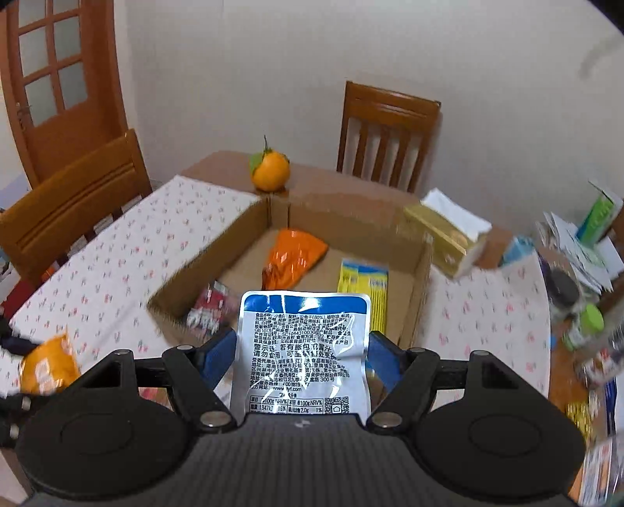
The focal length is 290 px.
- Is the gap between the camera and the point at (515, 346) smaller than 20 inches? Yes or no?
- yes
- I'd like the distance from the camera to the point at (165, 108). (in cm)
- roughly 148.8 centimeters
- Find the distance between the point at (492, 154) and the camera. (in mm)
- roughly 947 millimeters
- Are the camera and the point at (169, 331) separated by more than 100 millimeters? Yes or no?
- yes
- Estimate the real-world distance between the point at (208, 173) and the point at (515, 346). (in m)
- roughly 0.687 meters
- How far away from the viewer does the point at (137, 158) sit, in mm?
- roughly 546 millimeters
